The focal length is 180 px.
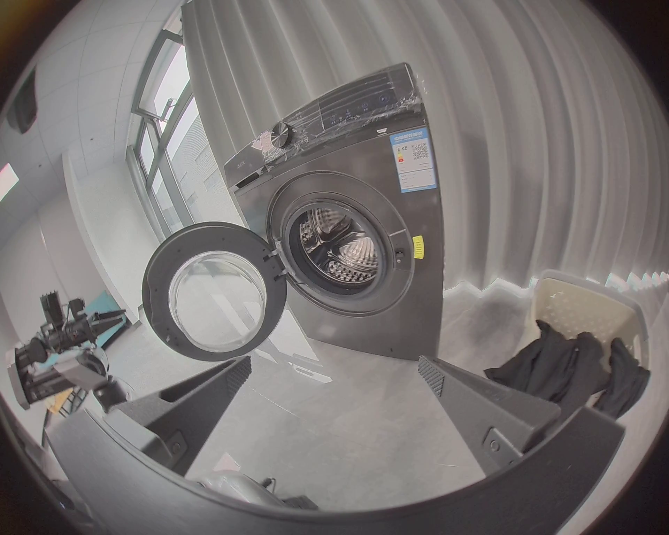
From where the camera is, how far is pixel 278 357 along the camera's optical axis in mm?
831

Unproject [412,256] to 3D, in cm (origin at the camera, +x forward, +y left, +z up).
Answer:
(39.3, -17.6, 2.5)

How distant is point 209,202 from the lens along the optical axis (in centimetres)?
161.7

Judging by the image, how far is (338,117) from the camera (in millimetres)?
286

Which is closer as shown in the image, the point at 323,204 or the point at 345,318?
the point at 323,204

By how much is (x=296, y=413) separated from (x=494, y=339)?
0.818 metres

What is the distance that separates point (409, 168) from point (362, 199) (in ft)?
0.394

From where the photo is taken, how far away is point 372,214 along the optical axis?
15.32 inches

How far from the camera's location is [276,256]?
0.578 m

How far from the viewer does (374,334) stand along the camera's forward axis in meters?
0.608

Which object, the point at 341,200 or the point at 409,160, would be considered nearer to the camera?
the point at 409,160

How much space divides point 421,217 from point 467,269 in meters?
0.675

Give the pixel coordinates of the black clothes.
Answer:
(564, 363)

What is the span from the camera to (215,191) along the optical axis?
147.1 centimetres

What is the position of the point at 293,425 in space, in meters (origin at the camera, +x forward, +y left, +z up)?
(0.517, 0.149, -0.574)

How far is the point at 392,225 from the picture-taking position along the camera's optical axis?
38.0 centimetres

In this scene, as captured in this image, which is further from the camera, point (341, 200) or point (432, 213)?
point (341, 200)

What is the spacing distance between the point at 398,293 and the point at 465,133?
2.183 feet
